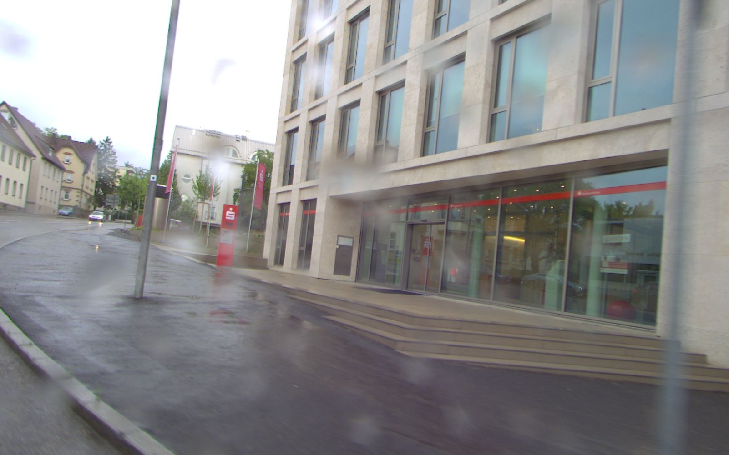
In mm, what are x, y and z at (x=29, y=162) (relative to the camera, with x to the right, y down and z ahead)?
(-39741, -7500, 52016)

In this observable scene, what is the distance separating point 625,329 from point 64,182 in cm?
8783

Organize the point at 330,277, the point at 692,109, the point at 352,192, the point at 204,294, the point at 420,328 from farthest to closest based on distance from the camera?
1. the point at 330,277
2. the point at 352,192
3. the point at 204,294
4. the point at 420,328
5. the point at 692,109

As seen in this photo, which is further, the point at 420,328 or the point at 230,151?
the point at 230,151

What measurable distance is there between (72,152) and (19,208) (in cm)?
2943

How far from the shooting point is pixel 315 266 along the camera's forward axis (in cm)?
1948

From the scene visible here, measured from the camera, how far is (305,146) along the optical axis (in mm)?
21909

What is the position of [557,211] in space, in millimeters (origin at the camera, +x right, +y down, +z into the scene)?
(17834, -1384, 42563)

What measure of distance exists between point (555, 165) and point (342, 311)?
20.7 ft

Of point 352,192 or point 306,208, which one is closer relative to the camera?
point 352,192

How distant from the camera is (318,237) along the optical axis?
19550 mm

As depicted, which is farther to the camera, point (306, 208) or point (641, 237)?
point (641, 237)

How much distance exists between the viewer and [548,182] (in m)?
12.7

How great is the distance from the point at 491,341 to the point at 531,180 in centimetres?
647

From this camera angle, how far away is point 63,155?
248ft

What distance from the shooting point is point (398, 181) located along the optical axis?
615 inches

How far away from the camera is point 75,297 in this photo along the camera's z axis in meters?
6.86

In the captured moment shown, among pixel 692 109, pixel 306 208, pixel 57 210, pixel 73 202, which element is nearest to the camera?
pixel 692 109

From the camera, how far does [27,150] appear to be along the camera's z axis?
49.7 meters

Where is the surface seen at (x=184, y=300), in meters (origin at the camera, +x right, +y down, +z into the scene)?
(-3.19, 1.24, 7.78)

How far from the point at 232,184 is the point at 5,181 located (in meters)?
27.0

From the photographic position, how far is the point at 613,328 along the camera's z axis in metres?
9.10

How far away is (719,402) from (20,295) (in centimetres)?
1012
